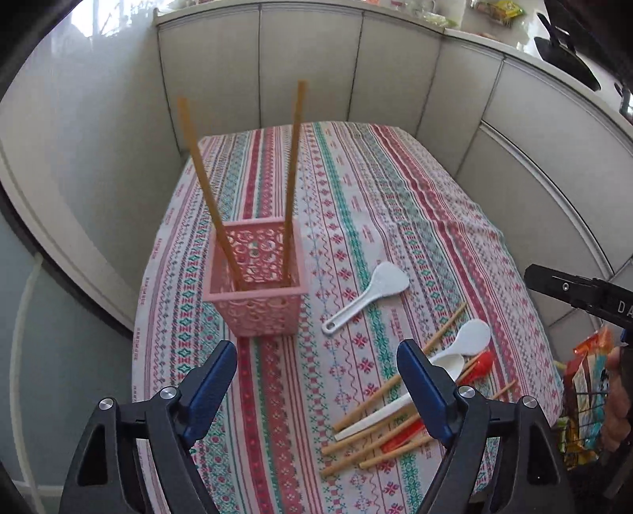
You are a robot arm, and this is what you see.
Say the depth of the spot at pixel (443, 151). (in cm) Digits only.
93.3
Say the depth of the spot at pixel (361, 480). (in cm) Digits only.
17.7
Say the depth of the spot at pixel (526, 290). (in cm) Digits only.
32.8
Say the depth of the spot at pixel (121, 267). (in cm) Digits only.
47.5
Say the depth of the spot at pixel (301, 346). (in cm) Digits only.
25.2
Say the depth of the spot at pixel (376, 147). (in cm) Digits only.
51.1
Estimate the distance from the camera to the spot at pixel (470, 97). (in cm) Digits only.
64.2
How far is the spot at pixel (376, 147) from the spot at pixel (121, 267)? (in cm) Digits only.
70.2
